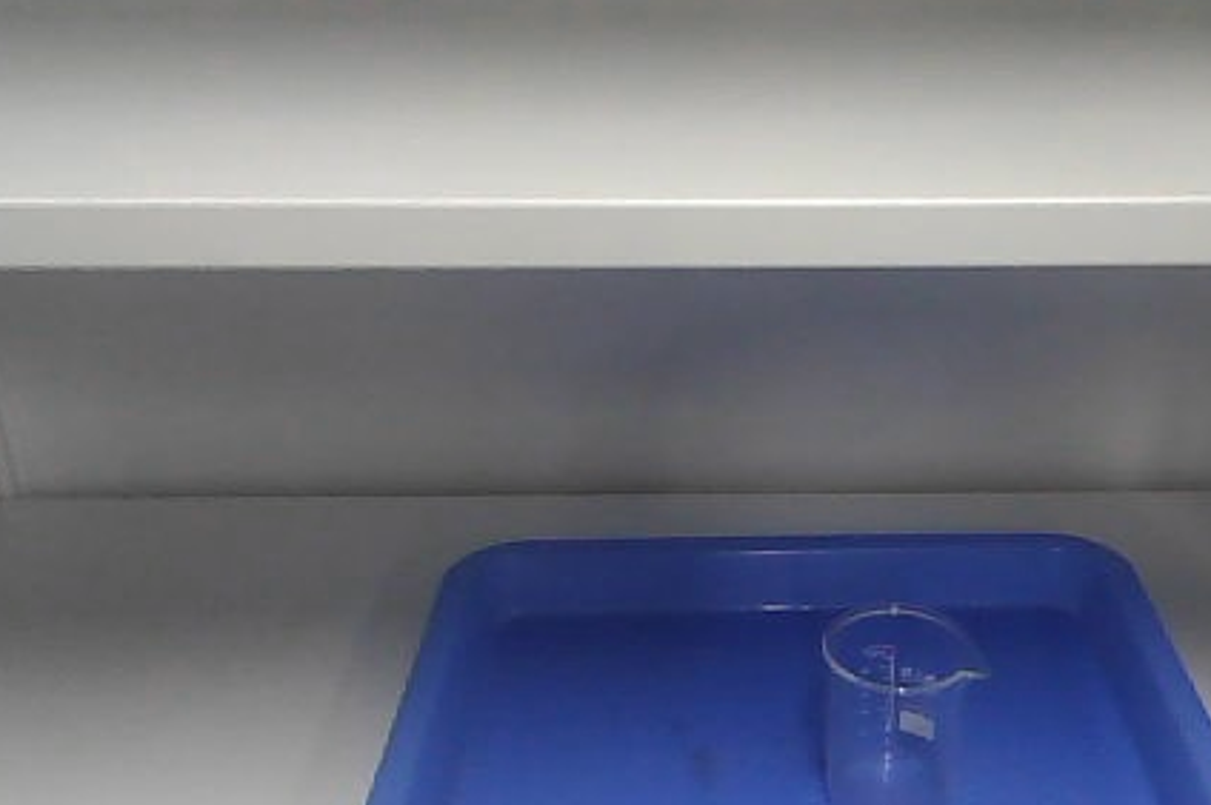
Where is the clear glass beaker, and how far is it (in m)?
(886, 752), 0.589 m
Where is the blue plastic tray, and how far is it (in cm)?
(589, 755), 59.6 cm
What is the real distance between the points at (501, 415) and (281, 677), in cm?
20.7
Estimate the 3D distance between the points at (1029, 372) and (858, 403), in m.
0.10
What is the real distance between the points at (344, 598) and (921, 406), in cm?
33.1
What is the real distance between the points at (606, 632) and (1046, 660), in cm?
21.0
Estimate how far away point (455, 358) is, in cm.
77.9
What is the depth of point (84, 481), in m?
0.81
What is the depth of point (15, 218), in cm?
37.0
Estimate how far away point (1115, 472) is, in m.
0.82
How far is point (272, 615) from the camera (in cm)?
70.0
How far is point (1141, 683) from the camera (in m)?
0.61
